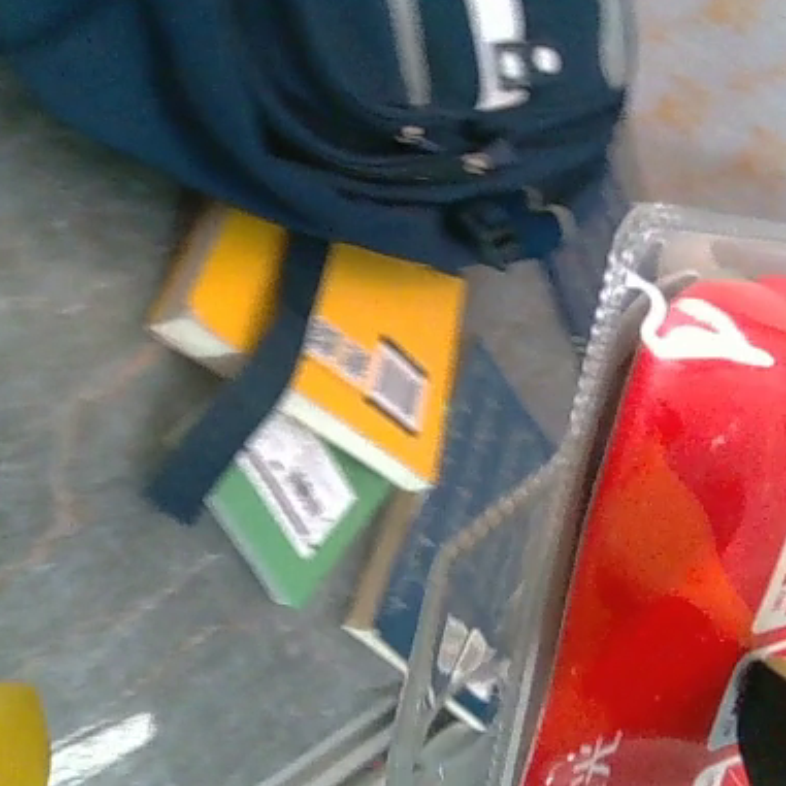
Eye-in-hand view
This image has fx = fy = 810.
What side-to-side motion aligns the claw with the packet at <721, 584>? 1.4 in to the right or so.
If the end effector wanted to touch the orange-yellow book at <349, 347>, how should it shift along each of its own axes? It's 0.7 in to the left, 2.4 in down and 10.1 in forward.
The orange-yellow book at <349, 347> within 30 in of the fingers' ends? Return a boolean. true
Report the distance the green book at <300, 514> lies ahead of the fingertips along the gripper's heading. It's 8.6 in.
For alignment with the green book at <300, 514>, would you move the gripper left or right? Easy: left.
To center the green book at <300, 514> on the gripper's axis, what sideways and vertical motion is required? The in-plane displacement from the gripper axis to the green book at <300, 514> amounts to 1.5 in to the left and 4.8 in down.
